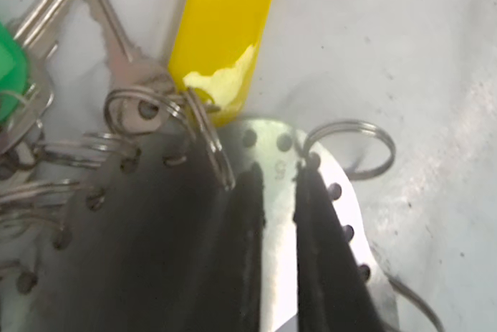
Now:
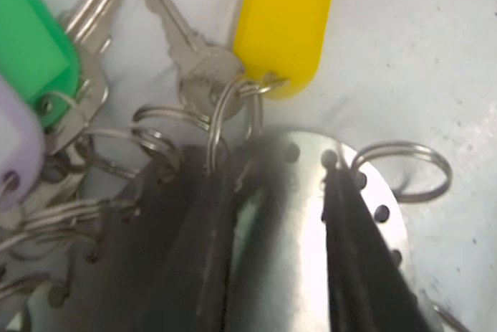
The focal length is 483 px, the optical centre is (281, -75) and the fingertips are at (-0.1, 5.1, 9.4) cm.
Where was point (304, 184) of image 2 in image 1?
[263, 167]
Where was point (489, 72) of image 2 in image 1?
[417, 48]
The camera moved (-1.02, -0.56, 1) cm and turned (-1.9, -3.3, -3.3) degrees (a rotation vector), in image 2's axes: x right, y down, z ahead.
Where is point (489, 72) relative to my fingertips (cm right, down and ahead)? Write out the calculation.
In image 1: (417, 48)
Lens distortion: small
With the camera's turn undone = (417, 48) rotated by (1.9, 3.3, 3.3) degrees = (439, 42)
Disparity in x = 439 - 489 = -50 px
Pixels from centre = 439 - 281 = 158 px
Depth = (focal length * move right - pixels from centre * move ahead) / disparity = (483 * (-1.02) - 158 * 1) / (-50) = (-492.66 - 158) / (-50) = -650.66 / (-50) = 13.0 cm
Right of the camera ≈ 5.6 cm
Down from the camera ≈ 3.7 cm
From the fingertips = (right, down, depth) - fingertips = (5.6, 3.7, 13.0) - (-0.1, 5.1, 9.4) = (5.7, -1.4, 3.6) cm
Between the fingers? no
